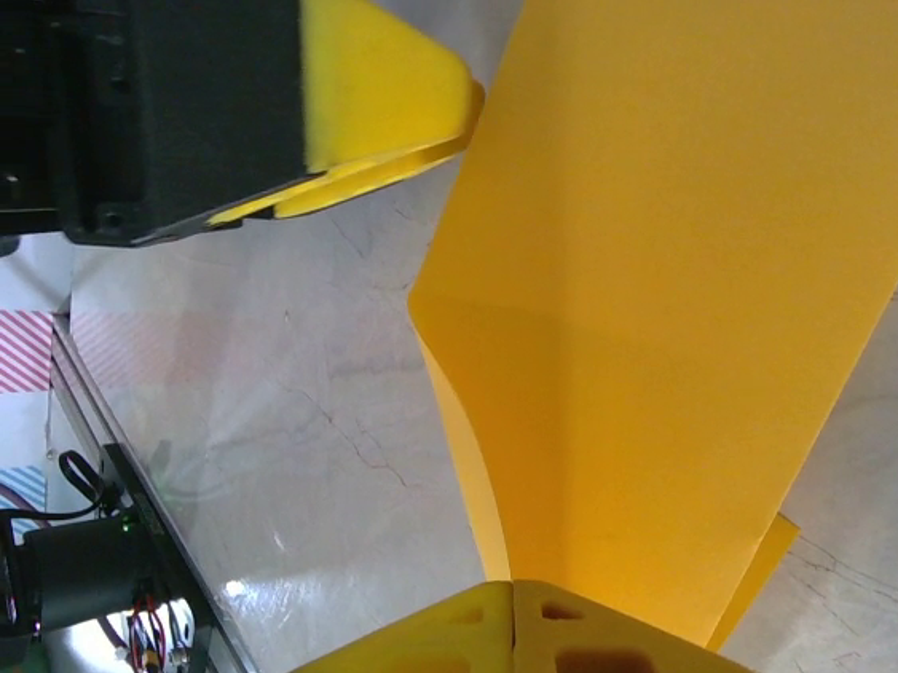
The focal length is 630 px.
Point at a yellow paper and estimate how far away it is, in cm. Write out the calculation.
Location: (704, 184)
Edge pixels: (475, 138), (863, 343)
Size in the image = √((863 - 475)² + (343 - 138)²) = 439 px
Physical size ≈ 9.3 cm
Depth = focal length · physical size / size in the image = 630 · 9.3 / 439 = 13.3 cm
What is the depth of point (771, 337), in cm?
12.0
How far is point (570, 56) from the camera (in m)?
0.134
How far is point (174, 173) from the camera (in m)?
0.116
